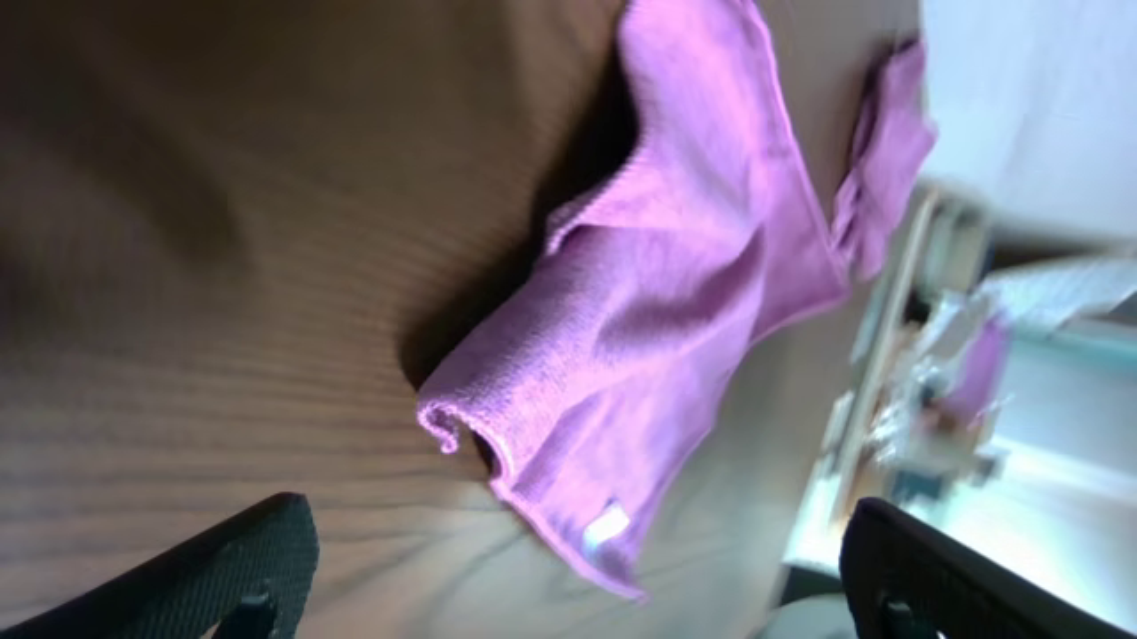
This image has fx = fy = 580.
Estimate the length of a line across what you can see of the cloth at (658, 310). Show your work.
Actual size ~ 24.6 cm
Opposite edges: (538, 533), (779, 88)
Apparent size = sqrt((779 - 538)**2 + (533 - 88)**2) = 506 px
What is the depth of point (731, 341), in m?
0.38
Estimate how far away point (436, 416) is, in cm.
16.5
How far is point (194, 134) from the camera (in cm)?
11.6
